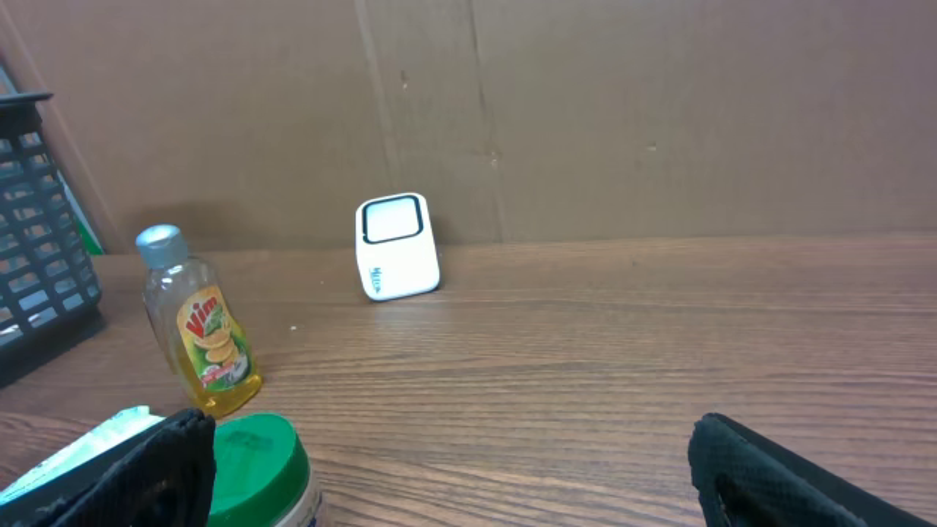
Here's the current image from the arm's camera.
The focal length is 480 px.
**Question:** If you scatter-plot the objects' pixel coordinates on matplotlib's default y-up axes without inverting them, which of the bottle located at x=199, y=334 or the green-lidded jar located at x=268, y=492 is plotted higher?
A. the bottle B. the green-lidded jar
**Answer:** B.

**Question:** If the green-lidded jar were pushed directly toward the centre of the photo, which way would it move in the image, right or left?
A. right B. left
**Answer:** A.

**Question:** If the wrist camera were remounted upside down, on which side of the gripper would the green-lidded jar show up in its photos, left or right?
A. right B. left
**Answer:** A.

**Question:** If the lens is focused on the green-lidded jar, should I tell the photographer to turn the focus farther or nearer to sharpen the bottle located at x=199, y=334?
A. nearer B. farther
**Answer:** B.

